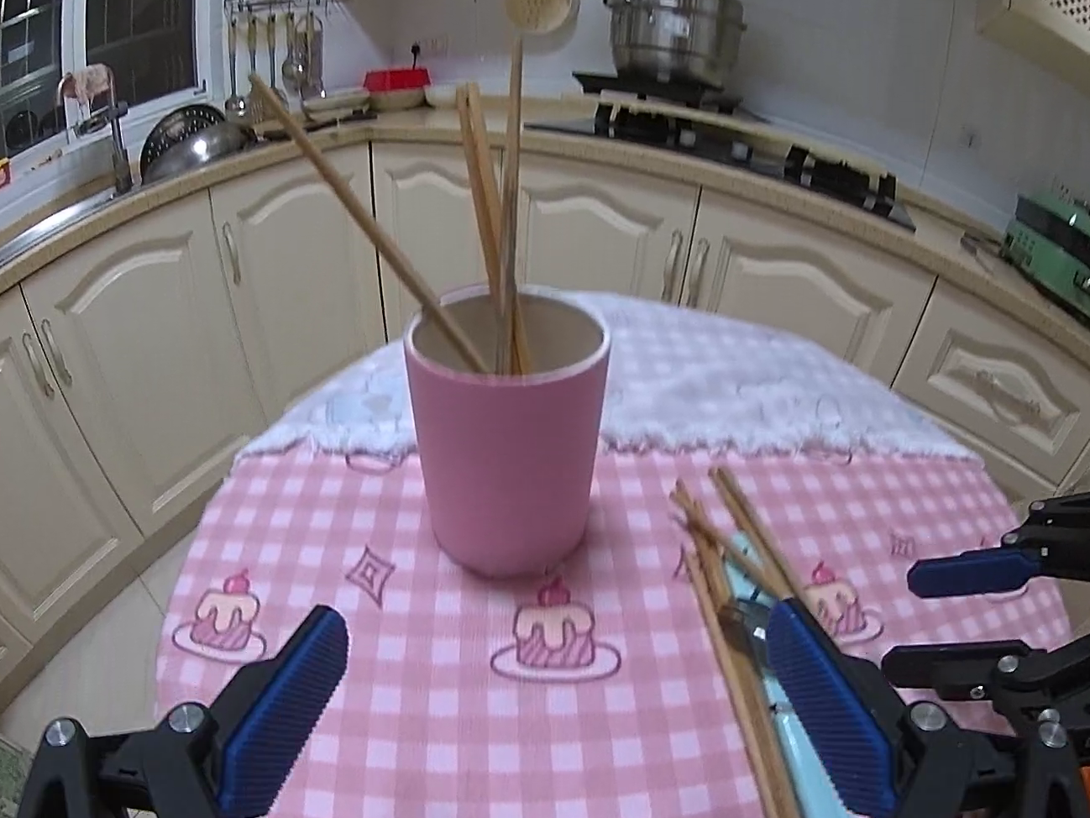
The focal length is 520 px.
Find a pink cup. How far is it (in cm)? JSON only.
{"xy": [505, 448], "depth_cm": 18.7}
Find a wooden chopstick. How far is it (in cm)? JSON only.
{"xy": [416, 285], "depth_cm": 19.5}
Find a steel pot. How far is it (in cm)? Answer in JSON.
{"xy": [673, 30], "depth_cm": 72.4}
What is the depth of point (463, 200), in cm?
99.2
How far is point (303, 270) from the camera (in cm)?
105.2
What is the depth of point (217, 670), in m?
0.183
